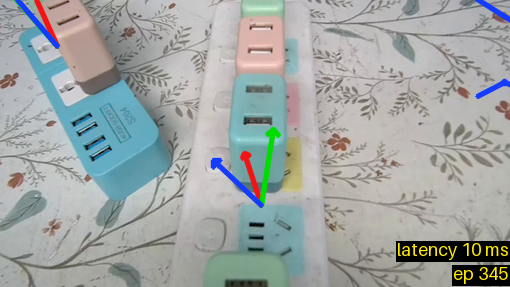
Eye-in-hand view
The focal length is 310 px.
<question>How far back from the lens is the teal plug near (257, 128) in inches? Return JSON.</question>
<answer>{"value_in": 5.4}</answer>
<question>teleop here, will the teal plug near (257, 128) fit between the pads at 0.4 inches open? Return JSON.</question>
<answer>{"value": false}</answer>
